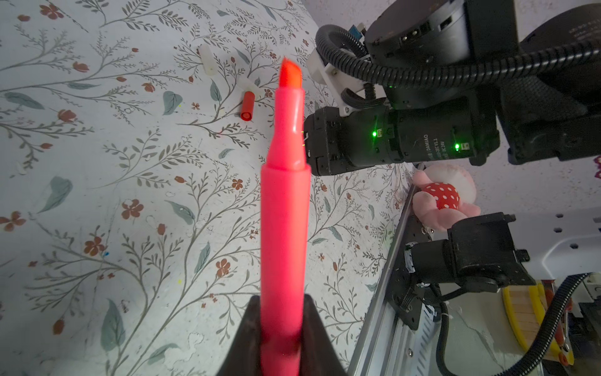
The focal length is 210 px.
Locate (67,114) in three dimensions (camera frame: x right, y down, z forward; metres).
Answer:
(-0.189, -0.059, 0.184)

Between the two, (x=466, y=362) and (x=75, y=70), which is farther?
(x=466, y=362)

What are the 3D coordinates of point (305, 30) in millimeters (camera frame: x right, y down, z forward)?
(50, -327, 476)

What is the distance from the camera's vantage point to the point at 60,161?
0.562 ft

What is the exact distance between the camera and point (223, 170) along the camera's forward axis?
0.247m

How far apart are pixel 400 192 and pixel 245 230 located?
37.7 cm

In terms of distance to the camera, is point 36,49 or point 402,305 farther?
point 402,305

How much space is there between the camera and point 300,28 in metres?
0.469

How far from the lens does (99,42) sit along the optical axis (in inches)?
8.69

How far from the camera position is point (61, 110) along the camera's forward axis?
0.183 metres

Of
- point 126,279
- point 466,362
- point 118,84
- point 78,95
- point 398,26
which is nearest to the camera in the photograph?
point 398,26

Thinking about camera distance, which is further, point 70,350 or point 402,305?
point 402,305

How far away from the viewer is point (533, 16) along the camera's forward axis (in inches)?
14.53

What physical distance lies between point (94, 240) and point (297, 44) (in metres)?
0.453

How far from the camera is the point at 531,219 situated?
0.506 meters

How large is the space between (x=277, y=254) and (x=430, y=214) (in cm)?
46.8

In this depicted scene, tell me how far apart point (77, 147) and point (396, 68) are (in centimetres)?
25.4

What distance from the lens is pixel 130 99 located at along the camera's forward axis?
0.218m

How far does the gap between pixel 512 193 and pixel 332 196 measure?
49.8 centimetres

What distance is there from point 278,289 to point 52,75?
26.8 centimetres

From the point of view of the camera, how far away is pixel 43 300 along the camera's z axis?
0.465ft

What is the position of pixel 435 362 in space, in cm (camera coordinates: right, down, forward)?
(24.2, 26.1, 33.2)

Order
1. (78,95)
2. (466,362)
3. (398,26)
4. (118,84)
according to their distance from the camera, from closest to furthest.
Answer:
(398,26) → (78,95) → (118,84) → (466,362)
